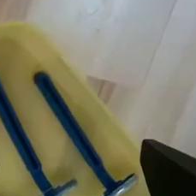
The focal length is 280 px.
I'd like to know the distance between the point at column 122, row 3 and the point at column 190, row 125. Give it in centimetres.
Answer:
11.4 cm.
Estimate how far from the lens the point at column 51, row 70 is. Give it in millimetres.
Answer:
187 mm.
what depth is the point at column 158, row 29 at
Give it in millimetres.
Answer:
207 mm.
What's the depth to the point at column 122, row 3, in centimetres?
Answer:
19.2 cm.
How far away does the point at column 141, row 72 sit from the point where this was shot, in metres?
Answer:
0.212 m.
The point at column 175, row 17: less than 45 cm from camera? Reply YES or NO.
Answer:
YES.
